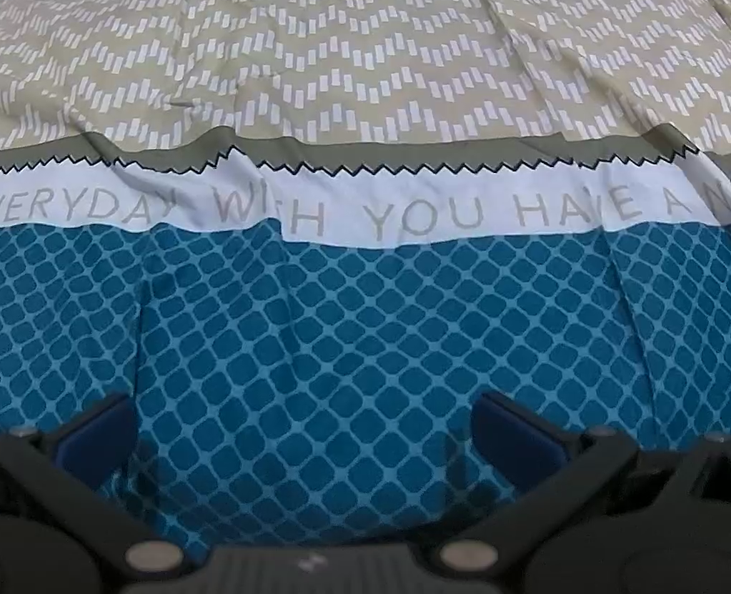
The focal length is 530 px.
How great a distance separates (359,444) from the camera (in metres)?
0.17

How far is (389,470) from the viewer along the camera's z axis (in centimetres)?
16.5

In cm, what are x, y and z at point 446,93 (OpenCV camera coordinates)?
(4.4, -10.5, 26.3)

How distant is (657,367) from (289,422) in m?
0.14

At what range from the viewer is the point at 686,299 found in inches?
7.57

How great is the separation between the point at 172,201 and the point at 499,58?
200mm

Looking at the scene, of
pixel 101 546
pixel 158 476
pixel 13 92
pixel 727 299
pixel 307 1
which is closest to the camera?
pixel 101 546

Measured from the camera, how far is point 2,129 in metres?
0.25

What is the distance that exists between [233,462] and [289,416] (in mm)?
25

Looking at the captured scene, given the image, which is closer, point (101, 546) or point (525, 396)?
point (101, 546)

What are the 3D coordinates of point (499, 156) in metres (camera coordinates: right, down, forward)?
(0.065, -0.066, 0.241)

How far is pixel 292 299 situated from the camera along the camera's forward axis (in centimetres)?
19.9

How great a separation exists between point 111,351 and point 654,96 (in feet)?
1.02

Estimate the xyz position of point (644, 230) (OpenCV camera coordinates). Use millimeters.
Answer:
(124, -28, 211)

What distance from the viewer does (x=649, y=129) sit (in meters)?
0.24

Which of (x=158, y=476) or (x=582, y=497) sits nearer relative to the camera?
(x=582, y=497)

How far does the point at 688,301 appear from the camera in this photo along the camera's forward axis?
0.630 feet

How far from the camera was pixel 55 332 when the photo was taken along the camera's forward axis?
18.7 centimetres

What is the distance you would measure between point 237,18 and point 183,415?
0.25 m

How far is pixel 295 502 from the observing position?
0.16m

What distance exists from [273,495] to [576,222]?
0.541 ft

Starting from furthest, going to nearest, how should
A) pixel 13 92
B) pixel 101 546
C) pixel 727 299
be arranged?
pixel 13 92
pixel 727 299
pixel 101 546

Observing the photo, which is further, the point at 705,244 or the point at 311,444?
the point at 705,244
